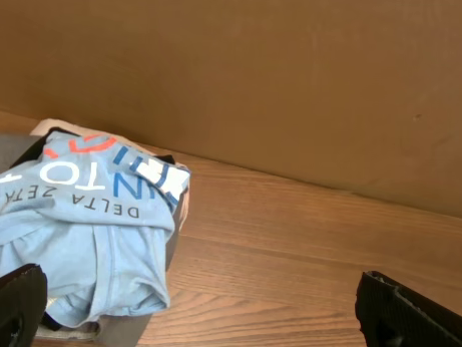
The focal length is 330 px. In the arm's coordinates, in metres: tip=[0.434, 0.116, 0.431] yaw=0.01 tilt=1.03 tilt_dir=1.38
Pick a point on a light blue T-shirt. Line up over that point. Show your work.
Light blue T-shirt: at (69, 215)
Where the gripper would land: (102, 343)
Gap right in the image ≈ -0.062 m
Gap up in the image ≈ 0.105 m
Image right, in the arm's axes = (cos(yaw), sin(yaw)) = (cos(0.01), sin(0.01)) = (1.000, 0.010)
Image up, in the arm's axes = (-sin(yaw), cos(yaw)) = (-0.010, 1.000)
Move = gap right · image right + gap up · image up = -0.062 · (1.000, 0.010) + 0.105 · (-0.010, 1.000) = (-0.063, 0.104) m
Target = tip + move = (0.434, 0.116) + (-0.063, 0.104) = (0.371, 0.220) m
Distance to move = √((-0.063)² + 0.104²) = 0.122 m
Lined up to begin with (within 0.02 m)? 0.122 ≥ 0.02, so no
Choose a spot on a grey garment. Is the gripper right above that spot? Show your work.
Grey garment: at (120, 330)
Where the gripper would land: (102, 343)
Gap right in the image ≈ 0.017 m
Gap up in the image ≈ 0.013 m
Image right, in the arm's axes = (cos(yaw), sin(yaw)) = (cos(0.01), sin(0.01)) = (1.000, 0.010)
Image up, in the arm's axes = (-sin(yaw), cos(yaw)) = (-0.010, 1.000)
Move = gap right · image right + gap up · image up = 0.017 · (1.000, 0.010) + 0.013 · (-0.010, 1.000) = (0.017, 0.013) m
Target = tip + move = (0.434, 0.116) + (0.017, 0.013) = (0.451, 0.129) m
Distance to move = √(0.017² + 0.013²) = 0.021 m
Lined up (within 0.02 m)? 0.021 ≥ 0.02, so no
